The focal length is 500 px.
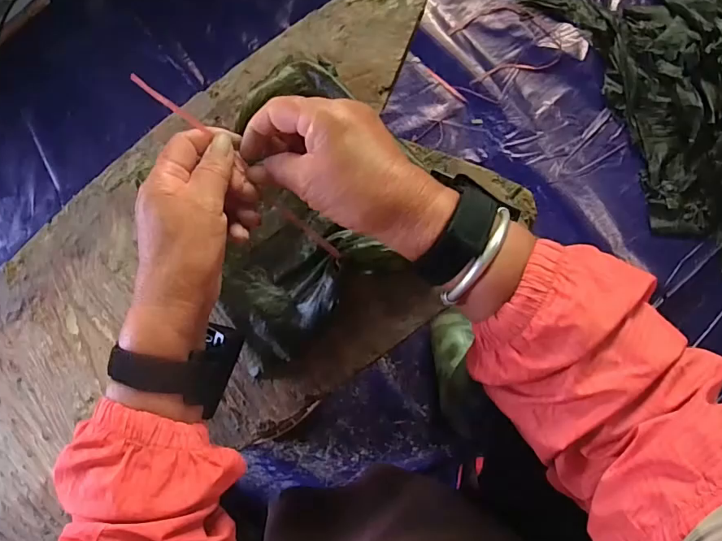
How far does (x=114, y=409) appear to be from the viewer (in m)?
0.257

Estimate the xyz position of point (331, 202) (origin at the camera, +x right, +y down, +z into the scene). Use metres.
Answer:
(-0.016, -0.038, 0.280)

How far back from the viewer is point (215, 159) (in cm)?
30.8

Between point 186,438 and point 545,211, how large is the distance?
0.686 meters

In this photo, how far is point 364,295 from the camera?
40.1cm

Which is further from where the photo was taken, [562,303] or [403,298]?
[403,298]

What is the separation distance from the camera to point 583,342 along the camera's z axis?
256 millimetres

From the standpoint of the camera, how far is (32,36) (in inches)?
37.07

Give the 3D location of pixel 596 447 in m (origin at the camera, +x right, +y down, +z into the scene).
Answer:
(0.150, 0.105, 0.271)

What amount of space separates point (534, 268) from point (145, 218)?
0.229 m

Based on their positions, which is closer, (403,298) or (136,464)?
(136,464)

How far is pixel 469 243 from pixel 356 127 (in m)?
0.089

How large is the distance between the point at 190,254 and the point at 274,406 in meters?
0.170

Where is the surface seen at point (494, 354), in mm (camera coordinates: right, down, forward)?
(82, 50, 295)

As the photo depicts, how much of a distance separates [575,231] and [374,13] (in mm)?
515

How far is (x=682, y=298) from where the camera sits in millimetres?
747

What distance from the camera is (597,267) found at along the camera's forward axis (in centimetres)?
27.5

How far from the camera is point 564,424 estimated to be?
0.269 metres

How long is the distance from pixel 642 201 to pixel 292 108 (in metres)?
0.723

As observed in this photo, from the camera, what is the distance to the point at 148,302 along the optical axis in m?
0.271
